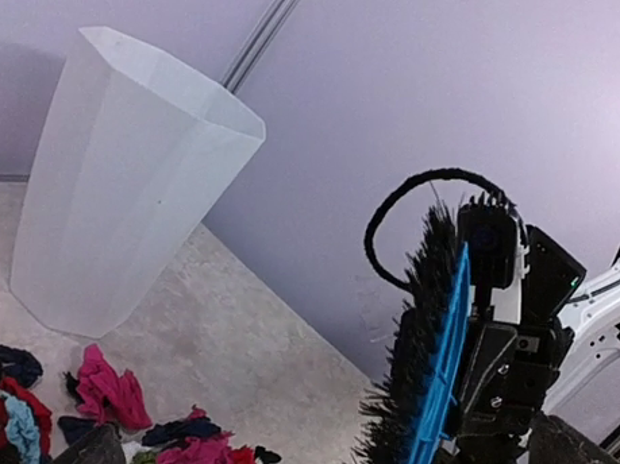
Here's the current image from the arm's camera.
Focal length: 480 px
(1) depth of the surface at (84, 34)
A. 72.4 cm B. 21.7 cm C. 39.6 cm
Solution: C. 39.6 cm
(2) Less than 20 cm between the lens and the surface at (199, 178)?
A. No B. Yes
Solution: A. No
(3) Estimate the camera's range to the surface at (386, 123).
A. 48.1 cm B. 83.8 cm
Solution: B. 83.8 cm
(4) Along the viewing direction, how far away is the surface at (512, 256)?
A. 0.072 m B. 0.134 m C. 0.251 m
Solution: C. 0.251 m
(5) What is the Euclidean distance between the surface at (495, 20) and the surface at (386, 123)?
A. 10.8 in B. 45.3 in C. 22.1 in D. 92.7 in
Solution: A. 10.8 in
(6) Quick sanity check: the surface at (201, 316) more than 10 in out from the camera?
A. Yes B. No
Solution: A. Yes
